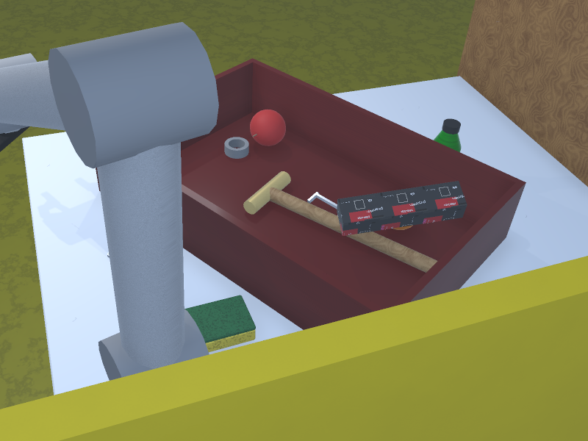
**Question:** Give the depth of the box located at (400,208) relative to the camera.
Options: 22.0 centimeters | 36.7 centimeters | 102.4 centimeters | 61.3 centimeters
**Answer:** 102.4 centimeters

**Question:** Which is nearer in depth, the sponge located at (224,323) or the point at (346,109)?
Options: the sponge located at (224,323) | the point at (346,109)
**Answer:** the sponge located at (224,323)

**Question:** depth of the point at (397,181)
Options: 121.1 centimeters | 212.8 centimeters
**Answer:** 121.1 centimeters

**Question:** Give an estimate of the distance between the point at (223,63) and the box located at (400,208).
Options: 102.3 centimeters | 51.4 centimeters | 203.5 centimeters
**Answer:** 203.5 centimeters

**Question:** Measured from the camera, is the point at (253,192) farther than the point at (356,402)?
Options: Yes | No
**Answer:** Yes

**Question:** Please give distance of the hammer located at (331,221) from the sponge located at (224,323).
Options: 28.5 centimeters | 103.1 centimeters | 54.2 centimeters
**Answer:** 28.5 centimeters

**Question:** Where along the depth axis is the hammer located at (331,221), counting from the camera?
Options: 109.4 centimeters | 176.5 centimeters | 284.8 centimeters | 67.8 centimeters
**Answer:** 109.4 centimeters

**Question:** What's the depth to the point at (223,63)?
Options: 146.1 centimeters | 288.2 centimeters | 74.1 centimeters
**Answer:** 288.2 centimeters

